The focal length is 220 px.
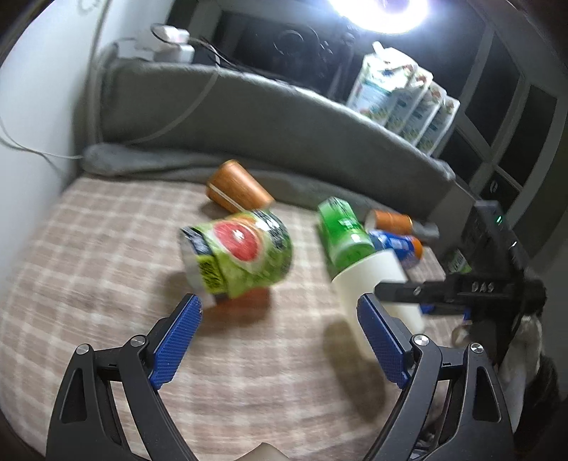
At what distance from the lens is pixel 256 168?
0.367m

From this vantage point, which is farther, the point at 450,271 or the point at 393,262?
the point at 450,271

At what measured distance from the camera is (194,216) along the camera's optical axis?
0.957ft

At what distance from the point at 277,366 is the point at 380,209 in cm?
37.6

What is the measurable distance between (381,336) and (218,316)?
16.7 centimetres

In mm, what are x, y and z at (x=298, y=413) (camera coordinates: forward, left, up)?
(153, -17, -164)

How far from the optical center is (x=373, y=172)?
0.416 metres

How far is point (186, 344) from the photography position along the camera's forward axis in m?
0.090

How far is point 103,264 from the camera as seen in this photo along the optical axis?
184mm

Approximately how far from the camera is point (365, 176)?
1.385 ft

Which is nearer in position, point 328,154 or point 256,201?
point 256,201

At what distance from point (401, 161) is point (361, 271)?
1.111 feet

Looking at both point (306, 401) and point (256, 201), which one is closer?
point (306, 401)

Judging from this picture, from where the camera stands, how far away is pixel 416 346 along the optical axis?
64mm

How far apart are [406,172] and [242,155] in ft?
1.163

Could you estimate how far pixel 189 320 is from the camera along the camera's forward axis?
0.096 m

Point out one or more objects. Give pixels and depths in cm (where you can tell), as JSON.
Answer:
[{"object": "bed", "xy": [107, 248], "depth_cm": 20.0}, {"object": "green can", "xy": [341, 234], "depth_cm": 29.9}, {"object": "grapefruit label", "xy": [241, 255], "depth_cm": 18.2}, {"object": "orange cup", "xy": [238, 190], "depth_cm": 28.8}, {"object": "grey padded headboard", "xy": [249, 117], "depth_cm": 32.6}, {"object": "blue can", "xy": [394, 246]}]

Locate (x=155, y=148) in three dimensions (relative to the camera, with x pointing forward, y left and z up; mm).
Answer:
(324, 224, 157)
